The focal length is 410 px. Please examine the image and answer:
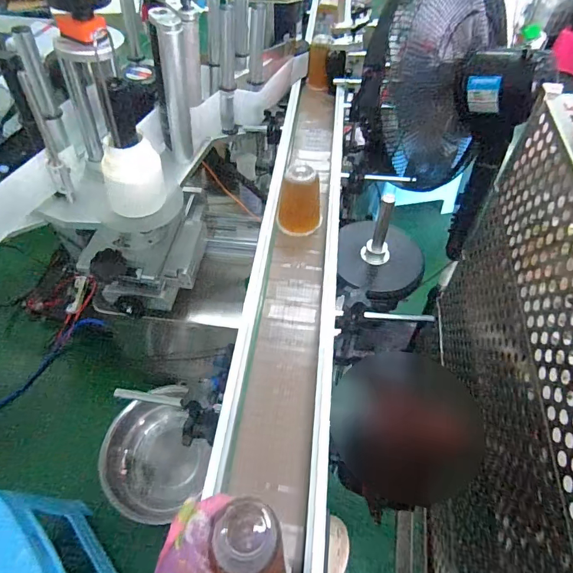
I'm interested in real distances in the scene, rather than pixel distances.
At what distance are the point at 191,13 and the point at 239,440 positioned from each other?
2.295 ft

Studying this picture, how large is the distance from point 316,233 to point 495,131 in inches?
15.68

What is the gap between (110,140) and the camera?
0.62 m

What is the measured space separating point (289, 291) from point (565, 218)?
15.88 inches

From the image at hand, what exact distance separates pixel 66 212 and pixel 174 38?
390 millimetres

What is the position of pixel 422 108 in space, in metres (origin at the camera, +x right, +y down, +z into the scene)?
(0.280, -0.372, 0.834)

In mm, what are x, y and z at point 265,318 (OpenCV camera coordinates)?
(-35, 49, 674)

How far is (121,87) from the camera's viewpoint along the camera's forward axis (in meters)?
0.56

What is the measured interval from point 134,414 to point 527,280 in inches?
50.93

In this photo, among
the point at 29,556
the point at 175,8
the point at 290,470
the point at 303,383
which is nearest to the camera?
the point at 290,470

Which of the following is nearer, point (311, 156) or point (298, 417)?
point (298, 417)

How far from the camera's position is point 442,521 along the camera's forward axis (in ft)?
2.39

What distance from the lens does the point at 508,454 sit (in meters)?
0.52

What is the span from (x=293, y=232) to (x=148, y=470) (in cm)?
108.0

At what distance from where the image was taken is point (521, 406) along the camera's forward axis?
50.0 centimetres

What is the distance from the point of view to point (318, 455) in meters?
0.50

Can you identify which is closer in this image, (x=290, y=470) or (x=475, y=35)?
(x=290, y=470)

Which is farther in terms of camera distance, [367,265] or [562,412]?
[367,265]

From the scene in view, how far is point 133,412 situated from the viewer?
1.42 metres

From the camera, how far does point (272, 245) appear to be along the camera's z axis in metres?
0.76

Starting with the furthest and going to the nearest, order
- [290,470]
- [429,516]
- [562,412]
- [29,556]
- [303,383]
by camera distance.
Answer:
[29,556] → [429,516] → [303,383] → [290,470] → [562,412]

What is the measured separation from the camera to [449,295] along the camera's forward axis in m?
0.86

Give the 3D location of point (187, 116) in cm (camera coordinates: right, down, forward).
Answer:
(-20.1, -34.4, 78.8)
